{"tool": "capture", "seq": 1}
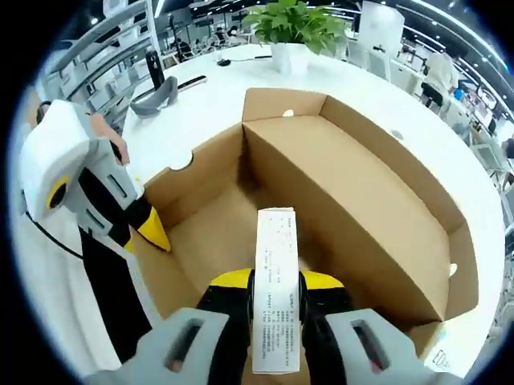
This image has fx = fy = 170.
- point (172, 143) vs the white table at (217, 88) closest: Point (172, 143).
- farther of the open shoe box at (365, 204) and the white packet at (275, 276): The open shoe box.
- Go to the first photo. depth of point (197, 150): 153 mm.
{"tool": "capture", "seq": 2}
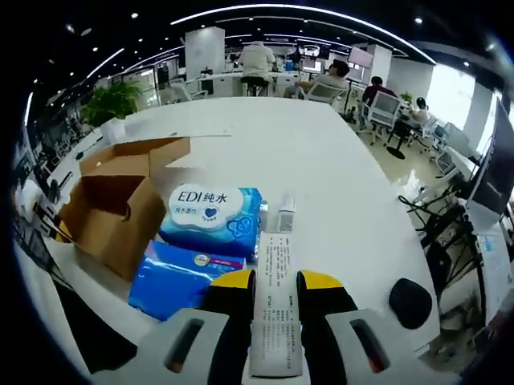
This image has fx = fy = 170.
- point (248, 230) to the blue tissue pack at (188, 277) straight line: 92 mm.
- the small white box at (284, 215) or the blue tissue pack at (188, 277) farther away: The small white box.
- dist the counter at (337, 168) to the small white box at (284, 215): 230 mm.
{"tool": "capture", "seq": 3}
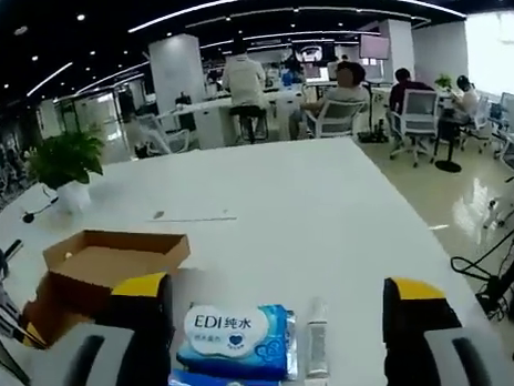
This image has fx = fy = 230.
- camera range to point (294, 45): 2840 mm.
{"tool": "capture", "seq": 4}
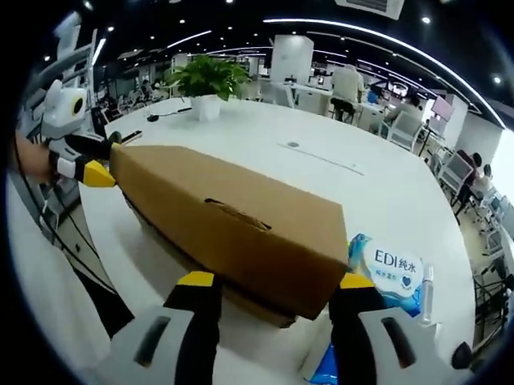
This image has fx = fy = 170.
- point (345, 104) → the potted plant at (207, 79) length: 2304 mm.
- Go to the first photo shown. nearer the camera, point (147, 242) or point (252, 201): Point (147, 242).
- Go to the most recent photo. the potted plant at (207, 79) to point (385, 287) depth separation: 436 mm.
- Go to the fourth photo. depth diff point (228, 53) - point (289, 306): 4825 mm.
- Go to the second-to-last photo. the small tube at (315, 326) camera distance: 275 mm.
